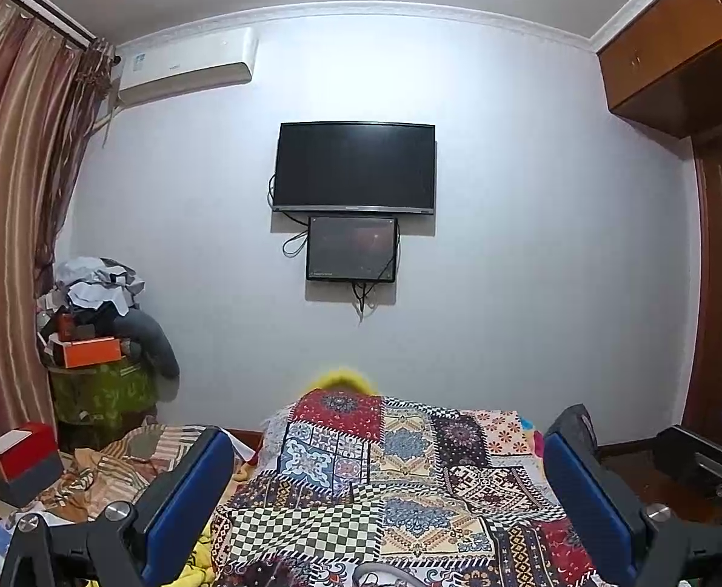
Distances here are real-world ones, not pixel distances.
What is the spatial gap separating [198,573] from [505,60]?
233.4cm

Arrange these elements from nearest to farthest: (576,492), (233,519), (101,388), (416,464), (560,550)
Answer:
(576,492) → (560,550) → (233,519) → (416,464) → (101,388)

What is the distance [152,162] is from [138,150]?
147 mm

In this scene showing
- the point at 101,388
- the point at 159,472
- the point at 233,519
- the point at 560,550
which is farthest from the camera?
the point at 101,388

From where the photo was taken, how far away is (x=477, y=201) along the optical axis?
5.423 feet

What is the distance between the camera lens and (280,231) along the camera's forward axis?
5.555 feet

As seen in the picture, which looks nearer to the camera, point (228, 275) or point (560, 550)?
point (560, 550)

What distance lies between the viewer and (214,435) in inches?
4.19

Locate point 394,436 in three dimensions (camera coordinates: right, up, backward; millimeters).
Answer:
(84, -371, -915)

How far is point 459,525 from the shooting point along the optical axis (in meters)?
0.486

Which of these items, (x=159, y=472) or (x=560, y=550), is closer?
(x=560, y=550)

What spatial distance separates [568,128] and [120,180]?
2.448m

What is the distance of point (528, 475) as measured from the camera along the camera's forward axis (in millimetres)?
775

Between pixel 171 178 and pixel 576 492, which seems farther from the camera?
pixel 171 178

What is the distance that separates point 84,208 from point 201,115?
35.12 inches

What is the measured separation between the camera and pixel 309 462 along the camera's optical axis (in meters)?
0.761

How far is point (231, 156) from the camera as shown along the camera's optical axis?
5.543ft

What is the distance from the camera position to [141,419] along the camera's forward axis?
1527mm

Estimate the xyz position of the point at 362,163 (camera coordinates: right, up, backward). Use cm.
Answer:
(-0.1, 58.4, -160.5)

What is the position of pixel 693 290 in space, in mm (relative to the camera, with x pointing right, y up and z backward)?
(1998, 78, -1585)

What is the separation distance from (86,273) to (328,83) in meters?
1.480

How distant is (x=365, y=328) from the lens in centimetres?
169.7

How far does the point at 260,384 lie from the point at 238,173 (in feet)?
3.375
